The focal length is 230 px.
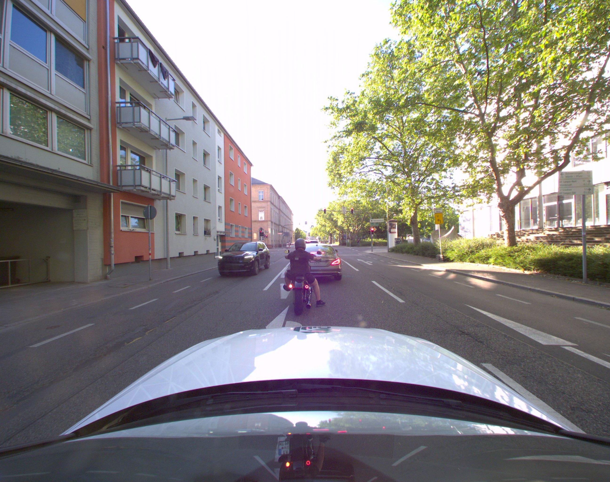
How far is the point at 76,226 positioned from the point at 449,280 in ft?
48.0

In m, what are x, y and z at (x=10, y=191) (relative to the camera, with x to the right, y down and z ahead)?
(-9.19, -1.46, 7.03)

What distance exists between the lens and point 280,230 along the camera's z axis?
2403 inches

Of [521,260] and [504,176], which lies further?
[504,176]

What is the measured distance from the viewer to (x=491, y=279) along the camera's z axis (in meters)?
8.67

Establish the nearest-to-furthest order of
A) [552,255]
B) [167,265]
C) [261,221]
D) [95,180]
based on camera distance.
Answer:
[552,255]
[95,180]
[167,265]
[261,221]

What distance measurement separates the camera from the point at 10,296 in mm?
6634

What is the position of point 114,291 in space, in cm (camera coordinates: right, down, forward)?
(-661, 174, 777)

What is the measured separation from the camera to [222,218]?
71.4ft

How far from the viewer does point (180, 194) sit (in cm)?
1481

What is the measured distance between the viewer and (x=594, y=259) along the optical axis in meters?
7.53

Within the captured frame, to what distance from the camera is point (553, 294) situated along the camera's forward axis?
251 inches

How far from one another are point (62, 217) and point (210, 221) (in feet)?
33.6

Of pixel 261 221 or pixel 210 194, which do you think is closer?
pixel 210 194

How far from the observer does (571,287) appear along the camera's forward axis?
6715 millimetres

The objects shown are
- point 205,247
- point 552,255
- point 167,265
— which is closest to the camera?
point 552,255

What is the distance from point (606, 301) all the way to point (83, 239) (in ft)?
53.1

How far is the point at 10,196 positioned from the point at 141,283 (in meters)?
4.44

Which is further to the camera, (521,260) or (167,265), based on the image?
(167,265)

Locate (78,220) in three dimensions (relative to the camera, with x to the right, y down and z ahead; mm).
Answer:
(-8995, -748, 8903)

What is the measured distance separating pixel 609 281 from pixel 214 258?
21888mm

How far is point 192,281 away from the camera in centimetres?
959

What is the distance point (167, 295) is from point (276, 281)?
11.7 ft
